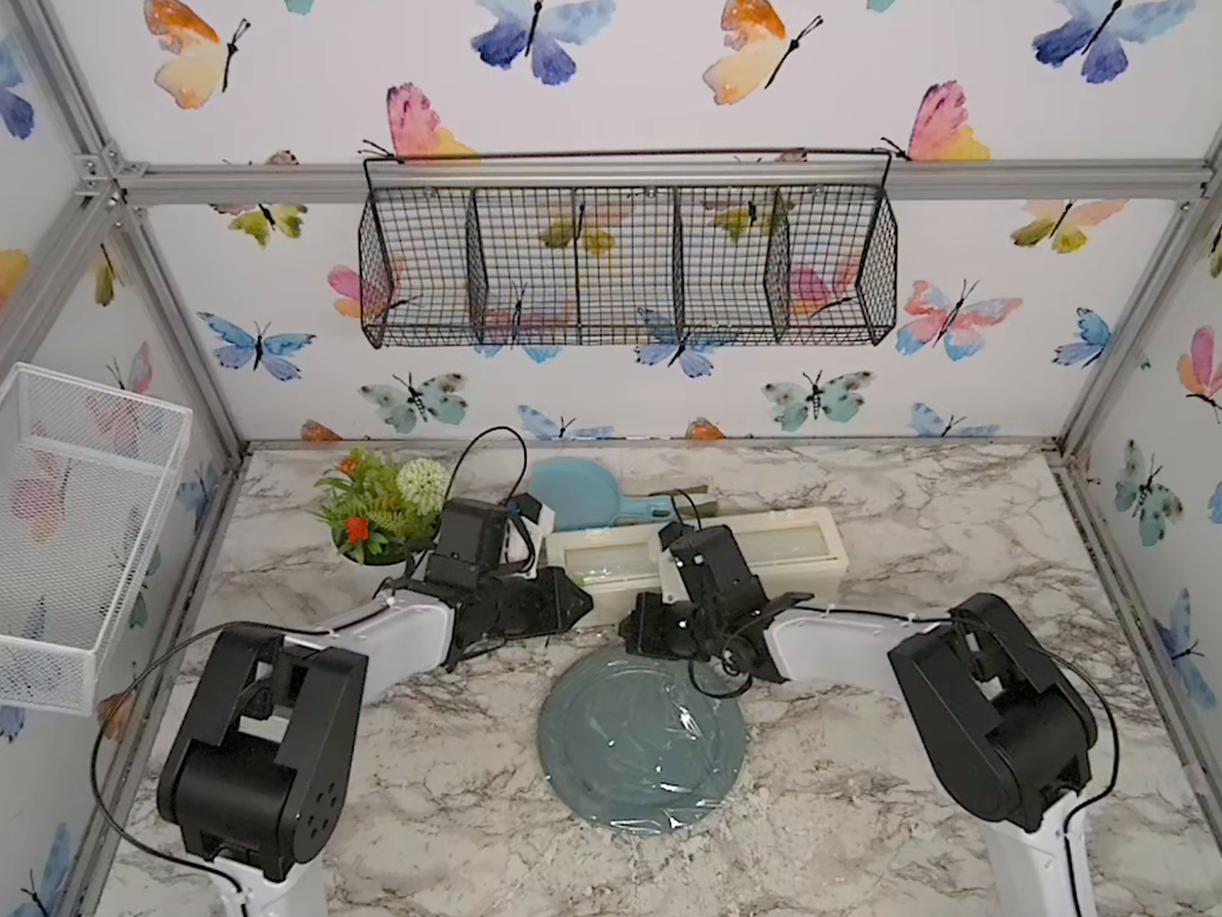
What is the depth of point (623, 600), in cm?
98.2
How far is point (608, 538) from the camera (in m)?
1.030
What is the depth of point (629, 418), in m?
1.240
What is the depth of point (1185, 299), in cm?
104.0
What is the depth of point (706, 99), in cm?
90.7
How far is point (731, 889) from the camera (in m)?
0.857
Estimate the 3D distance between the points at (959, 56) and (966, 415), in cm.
50.4
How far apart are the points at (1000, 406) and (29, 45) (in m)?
1.194
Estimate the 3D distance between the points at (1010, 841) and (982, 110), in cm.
72.9
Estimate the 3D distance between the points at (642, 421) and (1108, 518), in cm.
65.1
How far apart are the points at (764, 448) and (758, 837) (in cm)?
55.4
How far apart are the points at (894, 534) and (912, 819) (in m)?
0.380
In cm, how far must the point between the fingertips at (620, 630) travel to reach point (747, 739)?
18.7
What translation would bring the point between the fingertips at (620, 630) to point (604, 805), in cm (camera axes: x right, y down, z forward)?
-1.8, 16.1, -13.0
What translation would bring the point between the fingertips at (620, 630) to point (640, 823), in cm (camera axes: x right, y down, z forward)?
1.8, 17.4, -14.7
